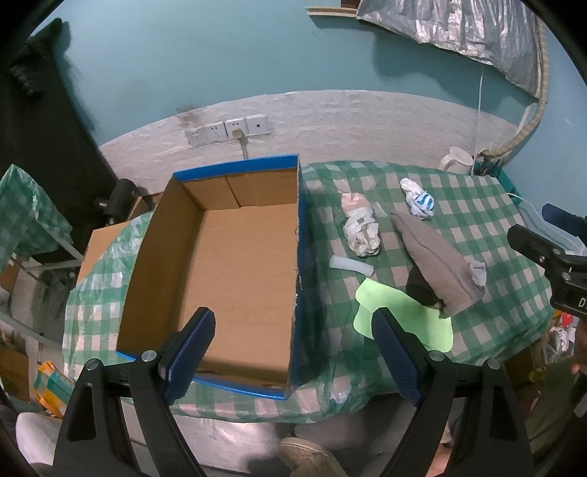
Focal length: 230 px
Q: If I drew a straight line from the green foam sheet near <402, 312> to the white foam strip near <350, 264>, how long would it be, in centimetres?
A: 10.9 cm
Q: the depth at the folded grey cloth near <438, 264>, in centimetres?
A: 27.1 cm
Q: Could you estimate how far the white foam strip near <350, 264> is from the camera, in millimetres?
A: 337 mm
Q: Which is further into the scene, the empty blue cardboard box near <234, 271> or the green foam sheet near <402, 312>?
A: the empty blue cardboard box
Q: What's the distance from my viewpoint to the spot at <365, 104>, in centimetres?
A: 69.4 cm
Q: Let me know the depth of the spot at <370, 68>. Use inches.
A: 22.2 in
